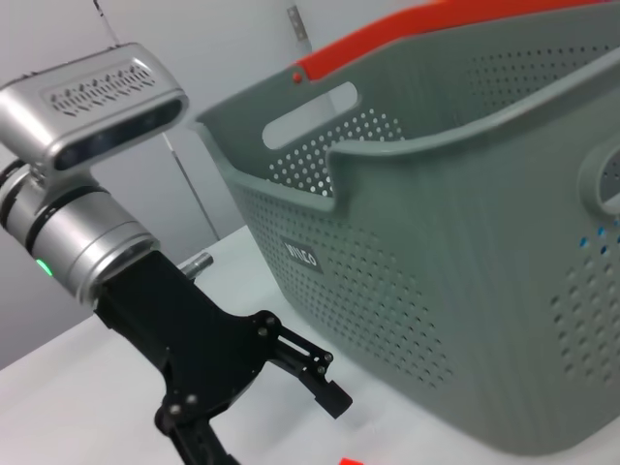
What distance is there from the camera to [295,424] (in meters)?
0.416

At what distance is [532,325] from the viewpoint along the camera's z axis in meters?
0.270

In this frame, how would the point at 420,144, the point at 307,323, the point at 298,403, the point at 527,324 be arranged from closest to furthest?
the point at 420,144, the point at 527,324, the point at 298,403, the point at 307,323

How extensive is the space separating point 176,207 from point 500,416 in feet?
2.099

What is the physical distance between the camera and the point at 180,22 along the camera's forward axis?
77.1 cm

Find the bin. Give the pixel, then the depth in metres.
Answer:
[436, 252], 0.259 metres

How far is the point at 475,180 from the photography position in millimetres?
232

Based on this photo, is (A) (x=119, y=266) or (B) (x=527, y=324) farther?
(A) (x=119, y=266)

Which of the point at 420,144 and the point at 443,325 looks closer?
the point at 420,144

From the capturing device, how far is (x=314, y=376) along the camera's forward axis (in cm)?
36.7

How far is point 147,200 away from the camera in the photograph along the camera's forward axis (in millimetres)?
834

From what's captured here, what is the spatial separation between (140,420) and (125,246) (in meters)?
0.233

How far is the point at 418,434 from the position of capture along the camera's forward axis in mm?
365

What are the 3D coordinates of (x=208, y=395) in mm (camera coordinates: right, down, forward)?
(-55, 83, 305)

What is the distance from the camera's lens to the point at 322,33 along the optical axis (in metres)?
0.761

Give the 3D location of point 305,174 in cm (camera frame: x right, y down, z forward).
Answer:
(-1.0, -6.0, 57.8)

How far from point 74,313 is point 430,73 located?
59.1 centimetres

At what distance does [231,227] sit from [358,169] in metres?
0.648
